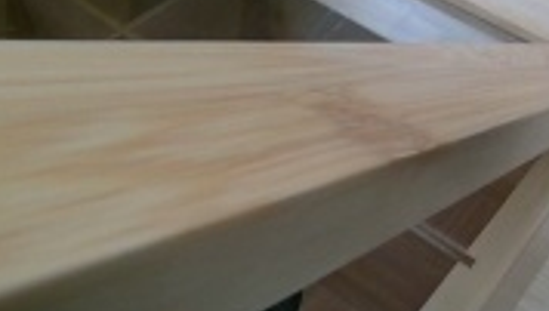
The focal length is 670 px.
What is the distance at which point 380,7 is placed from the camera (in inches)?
9.71

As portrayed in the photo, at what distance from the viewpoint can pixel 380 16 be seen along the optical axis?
24.5cm

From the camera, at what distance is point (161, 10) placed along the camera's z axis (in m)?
0.24

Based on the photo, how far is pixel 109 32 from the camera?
0.24 m

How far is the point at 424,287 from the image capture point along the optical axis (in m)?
0.19

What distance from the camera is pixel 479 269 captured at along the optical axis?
16.9 cm

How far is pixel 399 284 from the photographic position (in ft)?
0.67
